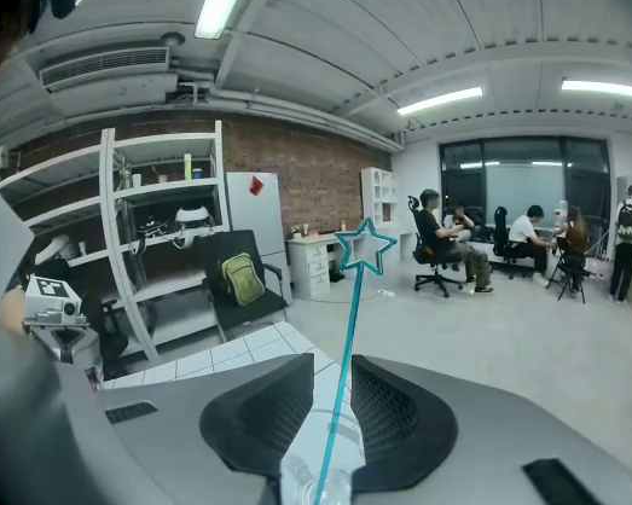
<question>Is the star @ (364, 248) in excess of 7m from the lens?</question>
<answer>no</answer>
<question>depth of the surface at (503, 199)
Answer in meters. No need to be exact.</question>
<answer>2.3m</answer>
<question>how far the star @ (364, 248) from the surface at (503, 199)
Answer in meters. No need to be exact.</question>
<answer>2.9m</answer>
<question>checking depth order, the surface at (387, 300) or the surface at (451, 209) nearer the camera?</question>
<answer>the surface at (387, 300)</answer>
